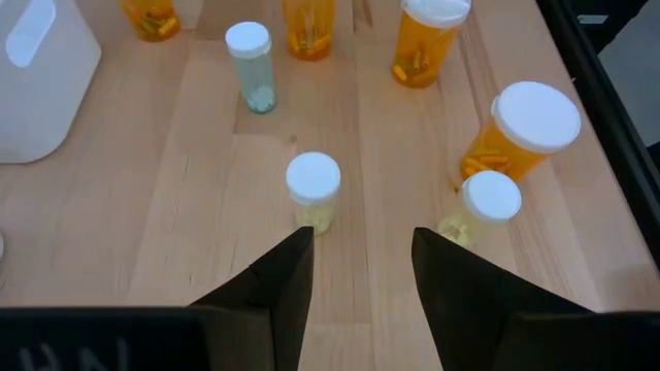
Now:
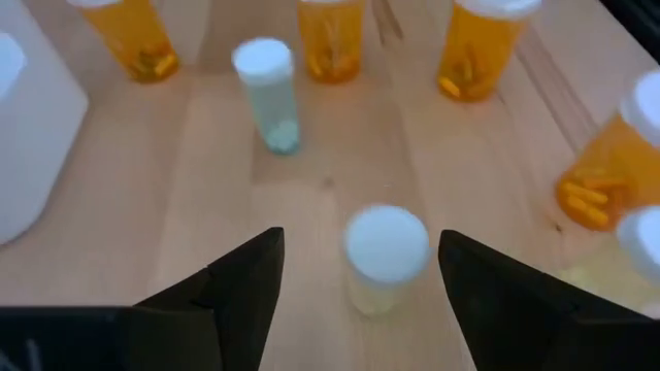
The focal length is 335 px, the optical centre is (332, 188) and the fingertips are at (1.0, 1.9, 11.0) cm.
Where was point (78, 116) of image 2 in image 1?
[94, 65]
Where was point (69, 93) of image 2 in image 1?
[88, 44]
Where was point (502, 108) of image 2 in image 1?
[438, 95]
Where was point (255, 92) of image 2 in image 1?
[240, 62]
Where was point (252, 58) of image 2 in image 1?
[239, 36]
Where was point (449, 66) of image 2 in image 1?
[402, 57]
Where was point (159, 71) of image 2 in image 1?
[162, 32]
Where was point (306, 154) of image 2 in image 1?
[279, 114]
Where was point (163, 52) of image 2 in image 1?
[167, 15]
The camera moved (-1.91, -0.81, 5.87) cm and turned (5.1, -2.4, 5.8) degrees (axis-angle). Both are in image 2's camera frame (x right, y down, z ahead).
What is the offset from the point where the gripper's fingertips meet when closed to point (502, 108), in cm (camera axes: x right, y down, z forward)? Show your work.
In image 1: (438, 95)
Lens distortion: small
Corrected for the turn = (438, 95) rotated by (-5.1, 2.4, -5.8) degrees = (443, 115)
Disparity in x = 443 - 502 = -59 px
Pixels from centre = 443 - 332 = 111 px
Depth = (focal length × move right - pixels from centre × move ahead) / disparity = (335 × (-1.91) - 111 × 5.87) / (-59) = (-639.85 - 651.57) / (-59) = -1291.42 / (-59) = 21.9 cm
Right of the camera = (x - centre x) × depth / focal length = (502 - 332) × 21.9 / 335 = 11.1 cm
Down from the camera = (y - centre y) × depth / focal length = (108 - 188) × 21.9 / 335 = -5.2 cm
Offset = (right, down, depth) - fingertips = (11.1, -5.2, 21.9) - (1.0, 1.9, 11.0) = (10.1, -7.1, 10.9) cm
Between the fingers? no
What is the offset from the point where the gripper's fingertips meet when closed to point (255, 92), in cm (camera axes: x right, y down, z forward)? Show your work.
In image 1: (240, 62)
Lens distortion: small
Corrected for the turn = (240, 62) rotated by (-5.1, 2.4, -5.8) degrees = (247, 105)
Disparity in y = 105 - 92 = 13 px
Pixels from centre = 105 - 188 = -83 px
Depth = (focal length × move down - pixels from centre × move ahead) / disparity = (335 × (-0.81) - (-83) × 5.87) / 13 = (-271.35 - (-487.21)) / 13 = 215.86 / 13 = 16.6 cm
Right of the camera = (x - centre x) × depth / focal length = (255 - 332) × 16.6 / 335 = -3.8 cm
Down from the camera = (y - centre y) × depth / focal length = (92 - 188) × 16.6 / 335 = -4.8 cm
Offset = (right, down, depth) - fingertips = (-3.8, -4.8, 16.6) - (1.0, 1.9, 11.0) = (-4.8, -6.7, 5.6) cm
Between the fingers? no
